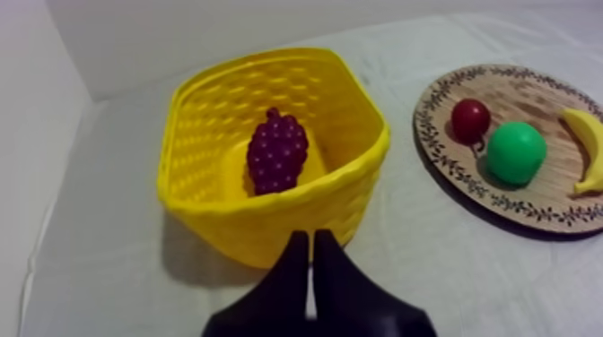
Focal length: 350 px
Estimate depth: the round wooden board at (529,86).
The round wooden board at (529,86) sits about 17.5 inches away.

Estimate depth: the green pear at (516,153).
The green pear at (516,153) sits about 11.9 inches away.

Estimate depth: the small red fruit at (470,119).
The small red fruit at (470,119) sits about 14.5 inches away.

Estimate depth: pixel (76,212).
Pixel (76,212) sits about 16.3 inches away.

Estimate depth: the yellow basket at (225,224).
The yellow basket at (225,224) sits about 9.4 inches away.

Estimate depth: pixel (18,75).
Pixel (18,75) sits about 15.3 inches away.

